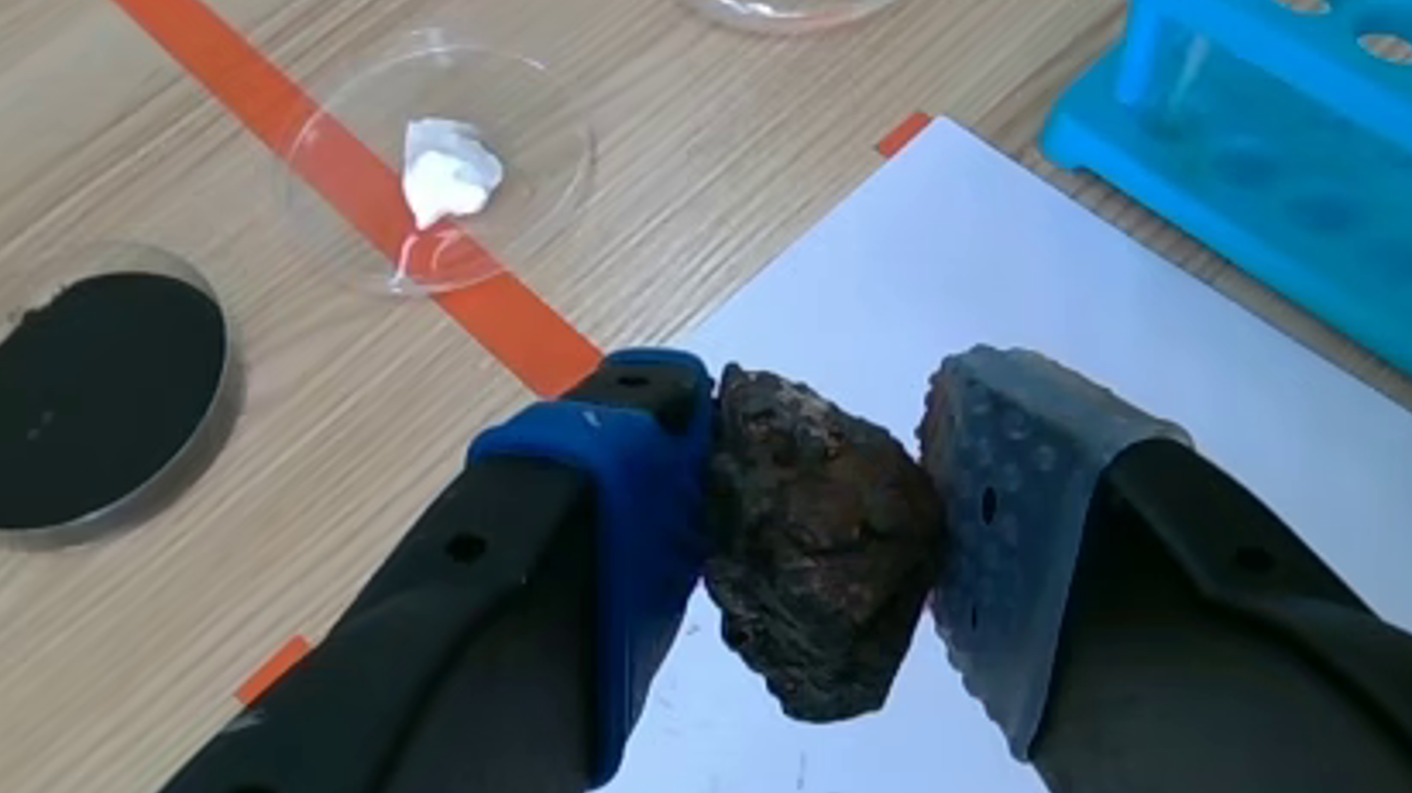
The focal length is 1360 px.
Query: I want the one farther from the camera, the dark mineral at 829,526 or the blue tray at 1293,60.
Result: The blue tray.
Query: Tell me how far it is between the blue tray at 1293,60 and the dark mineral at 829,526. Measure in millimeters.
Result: Approximately 206 mm.
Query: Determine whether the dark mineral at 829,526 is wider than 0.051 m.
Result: No.
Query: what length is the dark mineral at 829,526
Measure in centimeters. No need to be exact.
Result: Approximately 4 cm.
